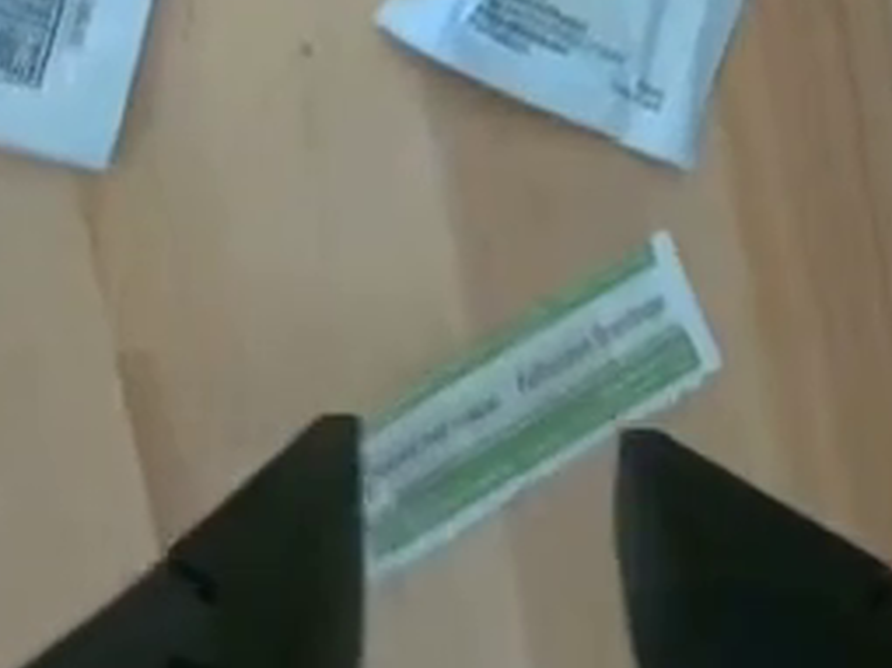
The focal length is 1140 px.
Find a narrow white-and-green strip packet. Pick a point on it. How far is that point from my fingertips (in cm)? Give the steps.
Where the fingertips would meet: at (506, 473), depth ≈ 11.0 cm
Narrow white-and-green strip packet: at (606, 354), depth ≈ 15.9 cm
Ahead = object depth - fingertip depth = 15.9 - 11.0 = 4.9 cm
Right of the fingertips ≈ 1.9 cm
Down from the fingertips ≈ -0.8 cm
Distance = √(ahead² + right² + down²) = √(4.9² + 1.9² + (-0.8)²) = 5.3 cm
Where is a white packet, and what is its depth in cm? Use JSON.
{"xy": [582, 5], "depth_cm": 15.3}
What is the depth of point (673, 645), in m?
0.09
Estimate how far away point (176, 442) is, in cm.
14.1
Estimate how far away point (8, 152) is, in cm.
13.3
